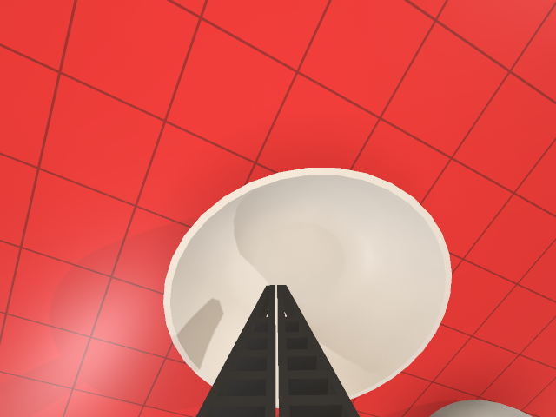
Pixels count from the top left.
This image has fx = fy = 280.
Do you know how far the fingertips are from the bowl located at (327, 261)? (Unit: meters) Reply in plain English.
From the fingertips, the distance to the bowl located at (327, 261) comes to 0.046 m.

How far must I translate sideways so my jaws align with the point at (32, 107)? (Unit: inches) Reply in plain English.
The lateral offset of the point at (32, 107) from the gripper fingertips is 4.6 in left.

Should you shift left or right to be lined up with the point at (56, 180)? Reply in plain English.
From the hand's current position, the point at (56, 180) is to the left.

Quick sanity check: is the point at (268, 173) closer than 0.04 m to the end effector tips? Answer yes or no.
no

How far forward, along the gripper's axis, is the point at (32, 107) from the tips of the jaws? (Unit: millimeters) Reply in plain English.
Along where the gripper points, the separation between its tips and the point at (32, 107) is 27 mm.

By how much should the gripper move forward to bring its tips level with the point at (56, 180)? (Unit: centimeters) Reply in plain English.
The gripper's remaining advance to be level with the point at (56, 180) is 2.7 cm.

